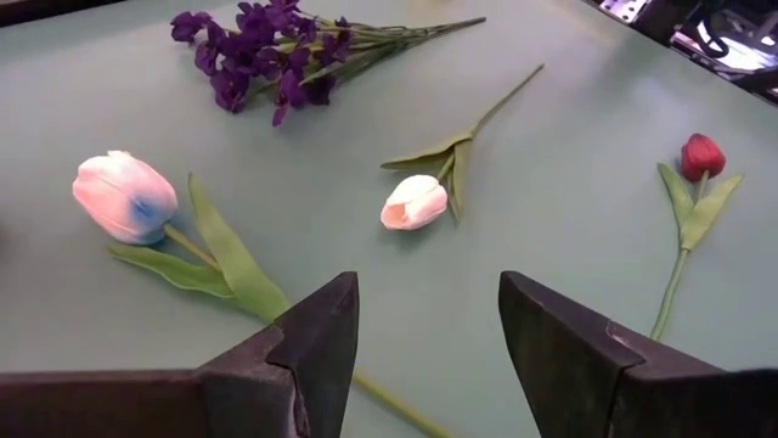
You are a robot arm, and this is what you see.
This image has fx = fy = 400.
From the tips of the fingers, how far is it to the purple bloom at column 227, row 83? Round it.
0.23 m
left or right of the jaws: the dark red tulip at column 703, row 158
right
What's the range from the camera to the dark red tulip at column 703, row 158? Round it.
0.37 m
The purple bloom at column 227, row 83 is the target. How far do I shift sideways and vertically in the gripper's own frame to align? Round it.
left by 0.12 m and up by 0.05 m
